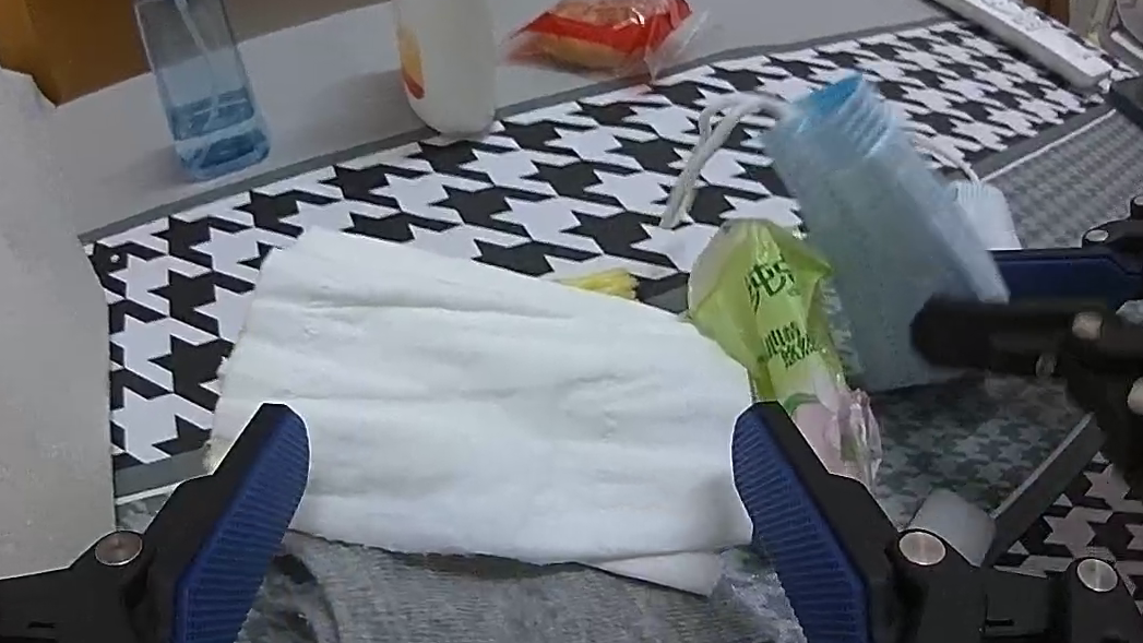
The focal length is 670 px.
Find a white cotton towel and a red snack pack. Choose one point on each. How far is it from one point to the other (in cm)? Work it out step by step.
White cotton towel: pixel (479, 408), depth ≈ 13.8 cm
Red snack pack: pixel (612, 30), depth ≈ 30.1 cm
Gap across the image ≈ 14.0 cm
Depth gap = 30.1 - 13.8 = 16.3 cm
Total distance = √(gap across the image² + depth gap²) = √(14.0² + 16.3²) = 21.5 cm
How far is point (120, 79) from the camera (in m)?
1.542
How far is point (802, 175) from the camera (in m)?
0.145
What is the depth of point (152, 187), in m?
0.263
